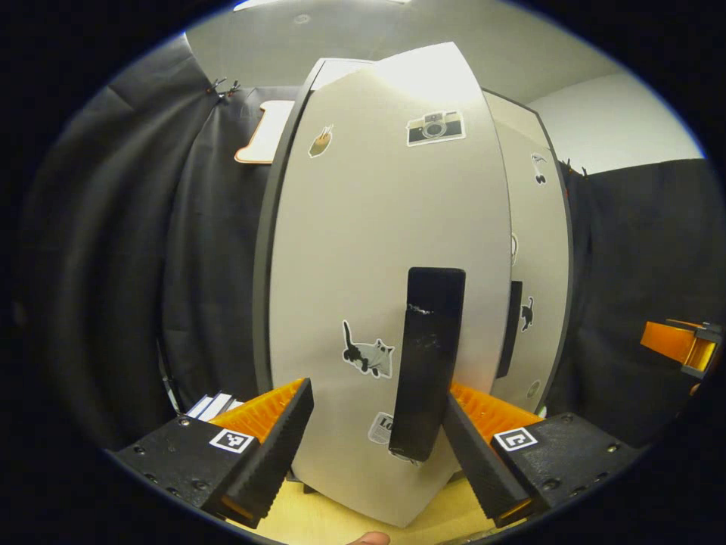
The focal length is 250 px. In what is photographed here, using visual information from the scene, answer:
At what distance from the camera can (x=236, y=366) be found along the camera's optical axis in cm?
50.9

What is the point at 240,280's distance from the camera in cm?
52.0

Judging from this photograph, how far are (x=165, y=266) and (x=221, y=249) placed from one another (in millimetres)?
155

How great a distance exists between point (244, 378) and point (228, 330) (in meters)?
0.15

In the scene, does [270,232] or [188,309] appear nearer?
[270,232]

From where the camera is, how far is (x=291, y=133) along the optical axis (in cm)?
23.8

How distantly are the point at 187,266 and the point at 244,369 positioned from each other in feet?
1.05

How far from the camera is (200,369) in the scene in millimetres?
466

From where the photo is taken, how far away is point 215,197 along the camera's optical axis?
0.49 metres

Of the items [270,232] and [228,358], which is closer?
[270,232]

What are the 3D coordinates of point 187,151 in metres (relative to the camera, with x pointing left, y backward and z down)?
(0.458, -0.423, -0.357)

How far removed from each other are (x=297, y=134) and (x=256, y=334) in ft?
0.87

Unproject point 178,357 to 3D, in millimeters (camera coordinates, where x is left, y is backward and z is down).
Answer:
(458, -430, 232)

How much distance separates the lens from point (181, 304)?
0.45 meters

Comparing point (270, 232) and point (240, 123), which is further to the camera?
point (240, 123)

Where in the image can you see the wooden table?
[312, 522]

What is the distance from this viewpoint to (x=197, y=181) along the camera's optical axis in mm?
459

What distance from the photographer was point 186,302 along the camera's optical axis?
455mm
